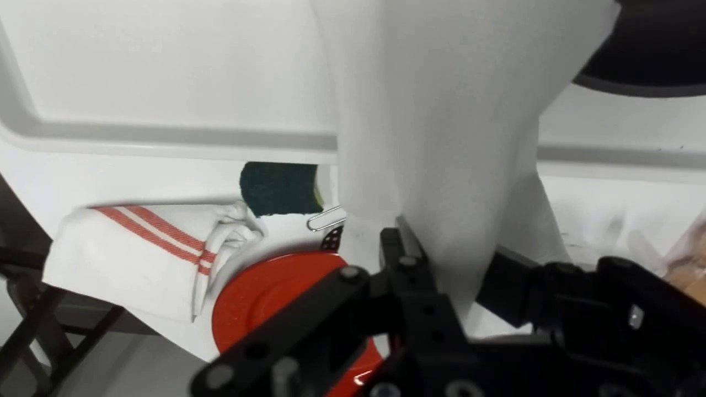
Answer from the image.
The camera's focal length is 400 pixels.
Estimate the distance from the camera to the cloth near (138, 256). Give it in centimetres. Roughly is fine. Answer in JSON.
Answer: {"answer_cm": 38}
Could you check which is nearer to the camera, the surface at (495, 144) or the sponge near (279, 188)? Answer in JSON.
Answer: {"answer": "surface at (495, 144)"}
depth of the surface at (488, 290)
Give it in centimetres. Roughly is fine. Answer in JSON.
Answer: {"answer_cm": 14}
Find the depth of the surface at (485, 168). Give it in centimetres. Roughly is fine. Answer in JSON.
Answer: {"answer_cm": 13}
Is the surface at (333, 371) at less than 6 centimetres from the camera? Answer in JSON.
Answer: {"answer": false}
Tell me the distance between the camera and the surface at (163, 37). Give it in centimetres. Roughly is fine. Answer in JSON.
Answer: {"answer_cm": 29}
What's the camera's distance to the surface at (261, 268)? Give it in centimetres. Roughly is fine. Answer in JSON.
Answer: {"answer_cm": 40}
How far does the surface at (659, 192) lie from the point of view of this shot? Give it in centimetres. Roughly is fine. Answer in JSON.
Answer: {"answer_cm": 34}
